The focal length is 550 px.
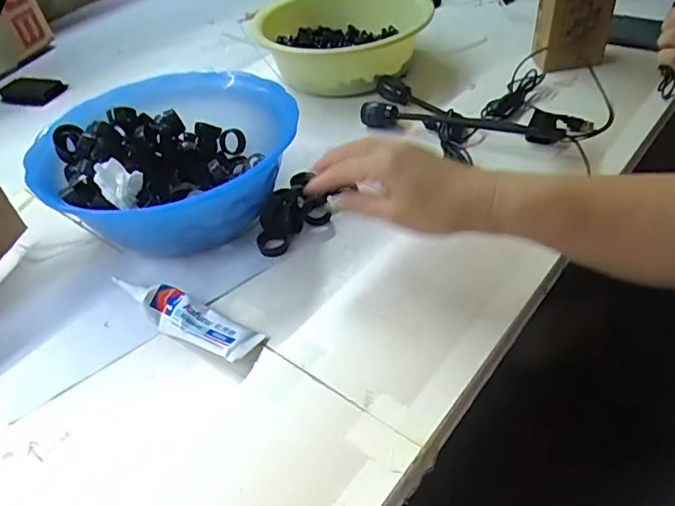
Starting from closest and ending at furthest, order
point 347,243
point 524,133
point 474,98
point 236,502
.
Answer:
point 236,502
point 347,243
point 524,133
point 474,98

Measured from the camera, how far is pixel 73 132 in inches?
20.42

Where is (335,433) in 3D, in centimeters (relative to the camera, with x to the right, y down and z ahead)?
(-0.1, 12.2, 36.9)

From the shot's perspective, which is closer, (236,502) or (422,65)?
(236,502)

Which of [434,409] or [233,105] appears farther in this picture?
[233,105]

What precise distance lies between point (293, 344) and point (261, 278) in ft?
0.275

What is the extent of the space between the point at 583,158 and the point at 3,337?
56.8cm

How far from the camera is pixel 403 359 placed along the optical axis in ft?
1.308

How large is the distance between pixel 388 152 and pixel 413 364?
153mm

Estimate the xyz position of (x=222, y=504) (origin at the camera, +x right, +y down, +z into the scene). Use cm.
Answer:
(-7.2, 15.8, 34.2)

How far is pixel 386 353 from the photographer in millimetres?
403

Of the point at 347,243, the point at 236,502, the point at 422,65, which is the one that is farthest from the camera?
the point at 422,65

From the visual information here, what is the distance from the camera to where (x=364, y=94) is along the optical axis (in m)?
0.701

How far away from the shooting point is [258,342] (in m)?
0.423

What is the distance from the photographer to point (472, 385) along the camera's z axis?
381mm

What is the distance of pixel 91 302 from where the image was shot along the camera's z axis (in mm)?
473

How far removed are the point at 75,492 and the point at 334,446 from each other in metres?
0.173

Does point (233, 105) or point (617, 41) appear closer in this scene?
point (233, 105)

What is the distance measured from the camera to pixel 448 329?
418mm

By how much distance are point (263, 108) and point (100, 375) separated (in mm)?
298

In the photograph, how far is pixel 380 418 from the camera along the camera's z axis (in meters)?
0.371

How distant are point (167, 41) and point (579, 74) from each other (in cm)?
66.6

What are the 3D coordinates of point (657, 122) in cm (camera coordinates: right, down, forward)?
(33.6, -13.7, 57.3)
